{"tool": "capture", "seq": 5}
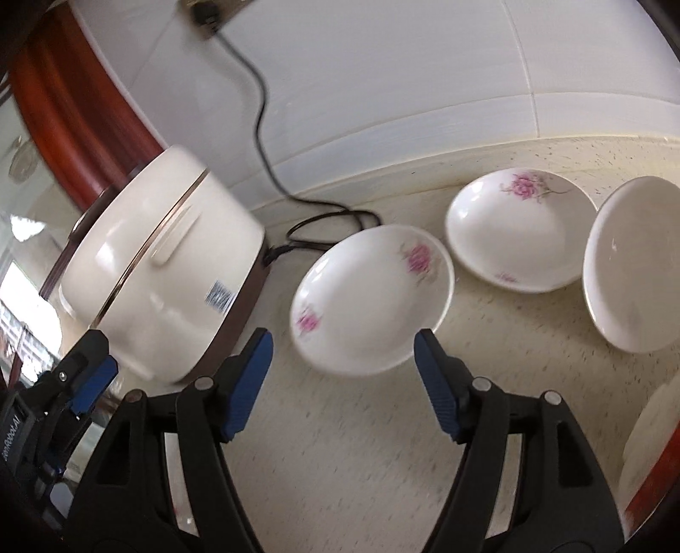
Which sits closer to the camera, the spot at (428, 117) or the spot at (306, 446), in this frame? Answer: spot at (306, 446)
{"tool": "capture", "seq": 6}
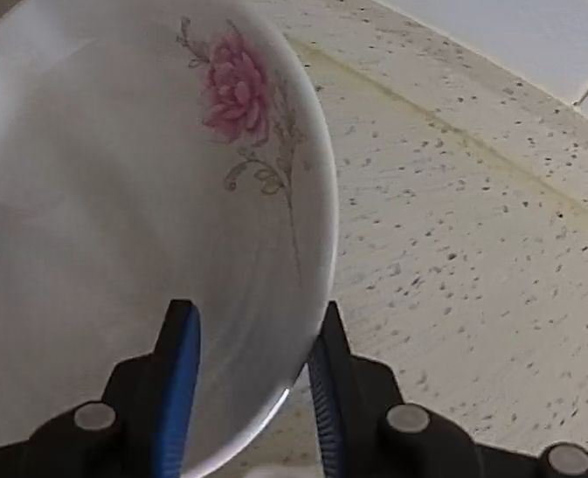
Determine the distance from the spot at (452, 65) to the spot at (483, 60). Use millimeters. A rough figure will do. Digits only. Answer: 14
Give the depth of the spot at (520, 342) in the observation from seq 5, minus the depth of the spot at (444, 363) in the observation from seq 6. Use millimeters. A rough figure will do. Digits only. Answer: -45
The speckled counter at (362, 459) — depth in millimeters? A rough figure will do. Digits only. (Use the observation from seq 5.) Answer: 148
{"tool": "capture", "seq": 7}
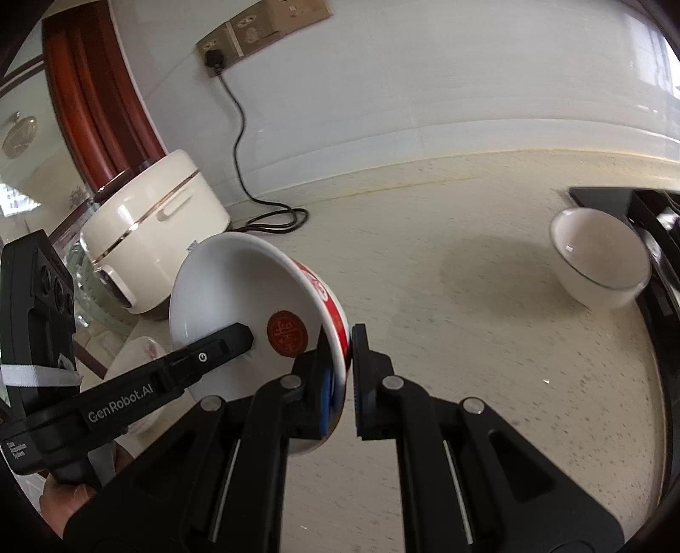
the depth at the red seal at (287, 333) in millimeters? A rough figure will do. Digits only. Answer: 146
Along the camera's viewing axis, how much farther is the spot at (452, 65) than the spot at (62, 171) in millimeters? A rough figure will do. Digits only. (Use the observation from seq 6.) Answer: 69
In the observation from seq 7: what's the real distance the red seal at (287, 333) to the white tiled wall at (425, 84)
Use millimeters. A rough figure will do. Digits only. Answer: 368
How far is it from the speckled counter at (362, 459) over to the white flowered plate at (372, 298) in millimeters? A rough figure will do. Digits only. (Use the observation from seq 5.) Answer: 141
